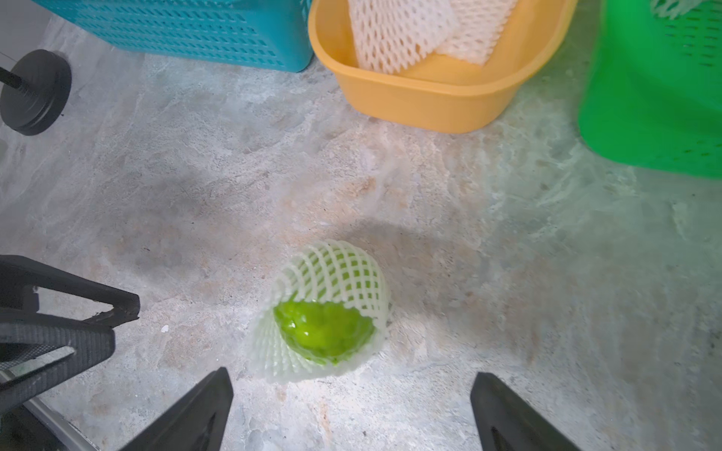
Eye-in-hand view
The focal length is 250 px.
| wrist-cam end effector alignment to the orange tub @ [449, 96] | 60 millimetres to the right, 92 millimetres up |
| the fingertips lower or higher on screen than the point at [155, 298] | lower |
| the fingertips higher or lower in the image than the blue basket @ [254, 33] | lower |
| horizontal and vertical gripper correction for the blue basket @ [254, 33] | 79 millimetres to the left, 135 millimetres up |
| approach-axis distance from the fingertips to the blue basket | 188 millimetres |
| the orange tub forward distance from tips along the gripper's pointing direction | 113 millimetres |
